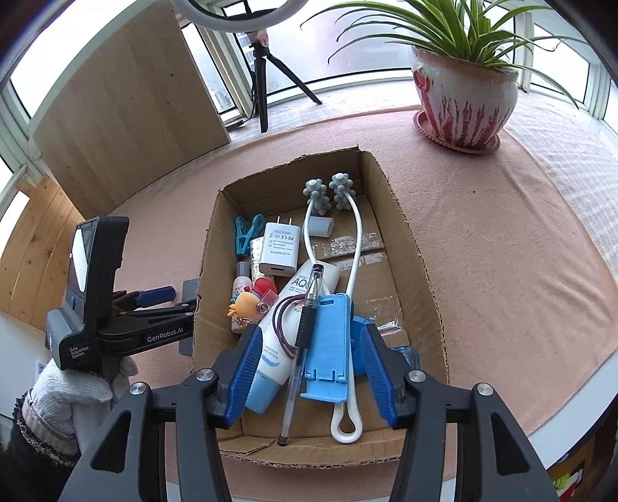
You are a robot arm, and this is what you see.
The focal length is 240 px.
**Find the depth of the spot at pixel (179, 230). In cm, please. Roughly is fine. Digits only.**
33

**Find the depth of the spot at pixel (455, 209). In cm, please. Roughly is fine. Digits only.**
23

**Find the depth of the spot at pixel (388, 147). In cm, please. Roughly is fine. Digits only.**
30

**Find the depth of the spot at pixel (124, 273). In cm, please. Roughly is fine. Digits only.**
33

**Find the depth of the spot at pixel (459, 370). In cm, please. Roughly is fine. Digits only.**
16

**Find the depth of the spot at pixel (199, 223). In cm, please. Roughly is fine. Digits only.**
32

